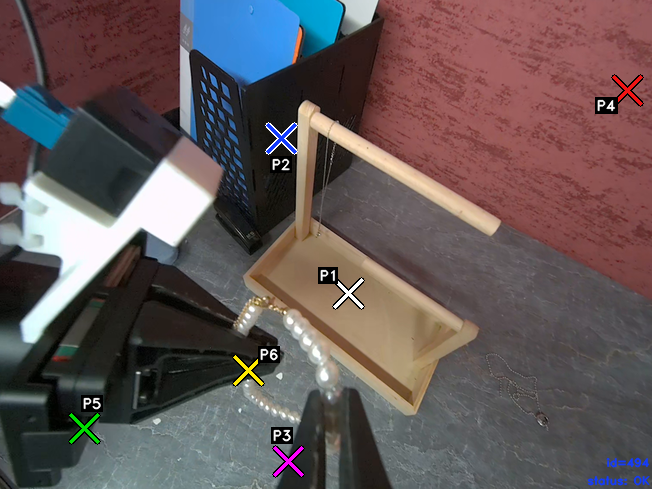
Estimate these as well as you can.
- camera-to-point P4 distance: 14.8 inches
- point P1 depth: 19.2 inches
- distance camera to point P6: 6.8 inches
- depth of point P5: 5.2 inches
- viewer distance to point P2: 15.3 inches
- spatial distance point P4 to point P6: 21.9 inches
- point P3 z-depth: 2.6 inches
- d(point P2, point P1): 9.9 inches
